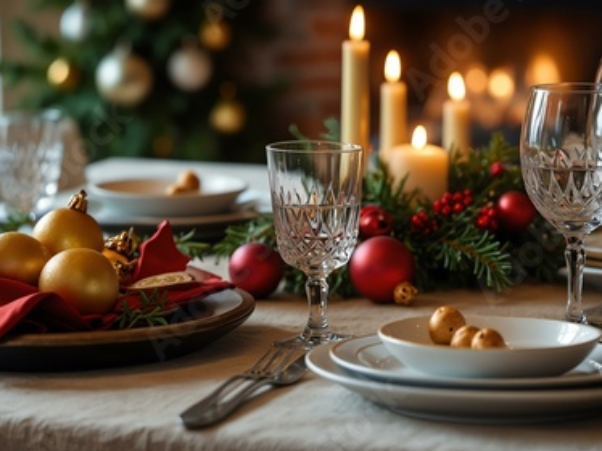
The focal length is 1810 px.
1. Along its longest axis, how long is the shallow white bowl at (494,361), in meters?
0.16 m.
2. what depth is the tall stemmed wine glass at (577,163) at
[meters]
1.54 m.
